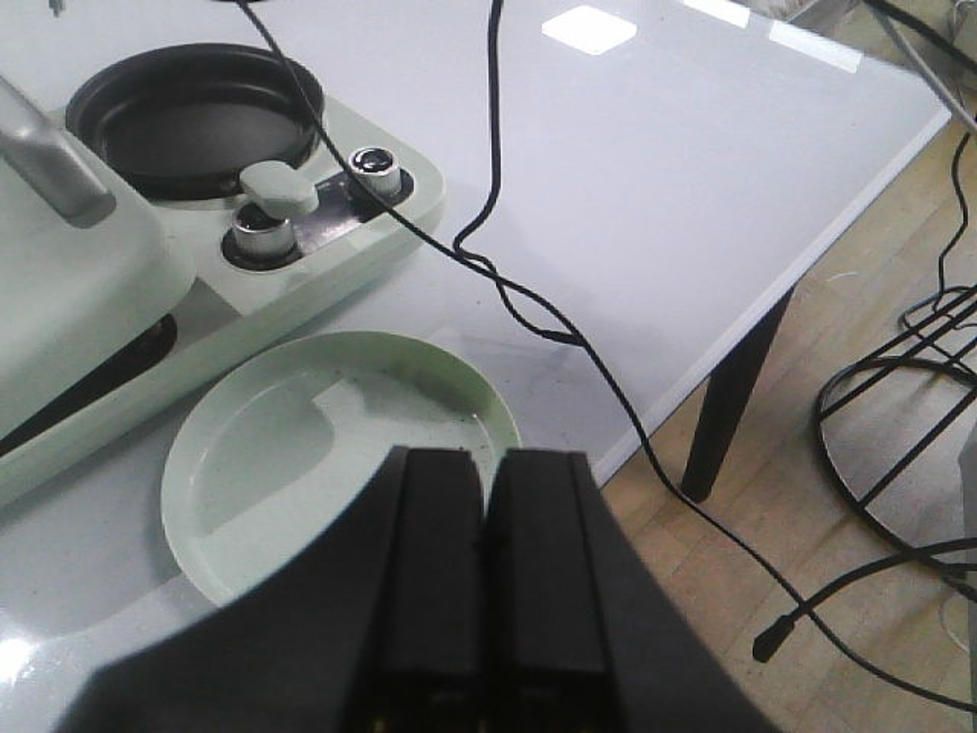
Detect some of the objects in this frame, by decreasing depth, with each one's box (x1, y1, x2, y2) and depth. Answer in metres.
black frying pan: [66, 44, 316, 200], 0.535 m
pale green plate: [162, 331, 519, 605], 0.413 m

